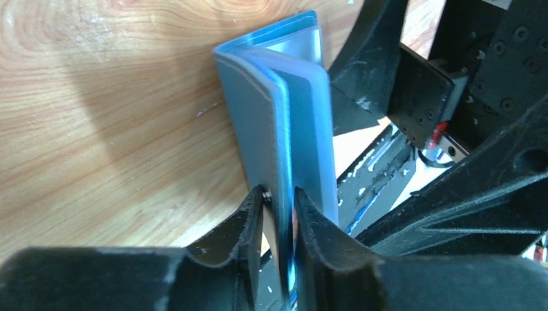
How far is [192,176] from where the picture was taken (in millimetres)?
155

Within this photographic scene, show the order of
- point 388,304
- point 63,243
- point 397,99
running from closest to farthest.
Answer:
point 388,304, point 63,243, point 397,99

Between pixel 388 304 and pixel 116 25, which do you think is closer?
pixel 388 304

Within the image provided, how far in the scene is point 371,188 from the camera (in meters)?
0.335

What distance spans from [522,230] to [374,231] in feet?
0.192

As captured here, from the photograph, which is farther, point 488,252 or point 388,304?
point 488,252

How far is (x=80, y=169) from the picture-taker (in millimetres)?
116

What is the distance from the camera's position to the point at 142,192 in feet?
0.450

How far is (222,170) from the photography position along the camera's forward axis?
0.555 ft

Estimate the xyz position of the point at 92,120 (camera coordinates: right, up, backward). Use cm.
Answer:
(-6.9, 1.3, -11.6)

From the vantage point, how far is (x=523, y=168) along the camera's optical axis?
3.61 inches

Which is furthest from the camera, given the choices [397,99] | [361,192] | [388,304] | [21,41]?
[361,192]

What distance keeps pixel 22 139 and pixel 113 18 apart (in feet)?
0.174

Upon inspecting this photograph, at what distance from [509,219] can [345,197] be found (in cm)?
17.9

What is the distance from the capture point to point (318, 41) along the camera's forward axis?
185 mm

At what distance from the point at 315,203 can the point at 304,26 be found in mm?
106

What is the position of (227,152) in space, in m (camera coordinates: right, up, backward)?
(-0.026, 0.002, -0.168)

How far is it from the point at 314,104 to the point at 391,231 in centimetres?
5.7

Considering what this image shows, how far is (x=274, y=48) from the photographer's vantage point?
0.166 meters

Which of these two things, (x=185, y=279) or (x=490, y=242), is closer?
(x=185, y=279)

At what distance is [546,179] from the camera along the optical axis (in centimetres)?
10.5

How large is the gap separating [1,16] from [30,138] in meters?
0.038

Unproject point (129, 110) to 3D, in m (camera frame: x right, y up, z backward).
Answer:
(-0.060, 0.019, -0.124)
